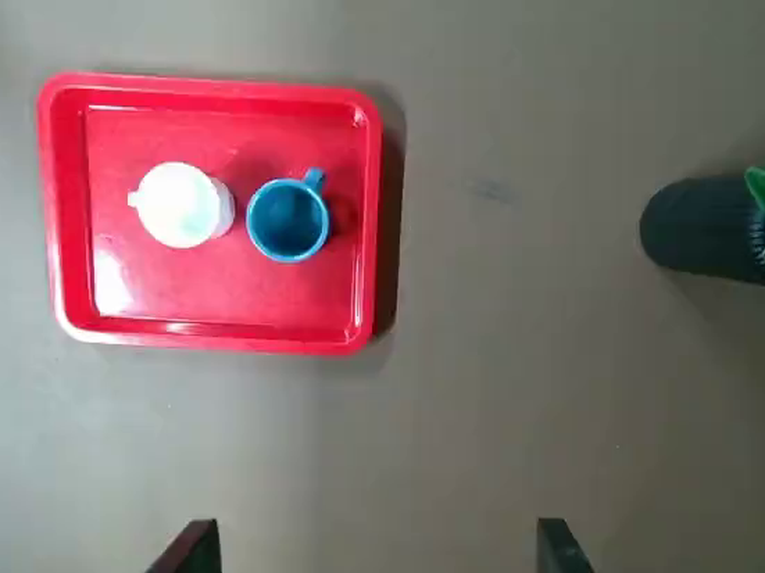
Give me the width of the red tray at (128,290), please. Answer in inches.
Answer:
The red tray at (128,290): about 13.0 inches.
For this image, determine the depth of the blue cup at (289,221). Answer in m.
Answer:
Roughly 0.556 meters.
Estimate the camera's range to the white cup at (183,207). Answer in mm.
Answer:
The white cup at (183,207) sits about 509 millimeters away.
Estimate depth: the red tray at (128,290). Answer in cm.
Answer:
About 57.6 centimeters.
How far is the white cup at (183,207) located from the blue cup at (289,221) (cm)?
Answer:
Roughly 10.1 centimeters.
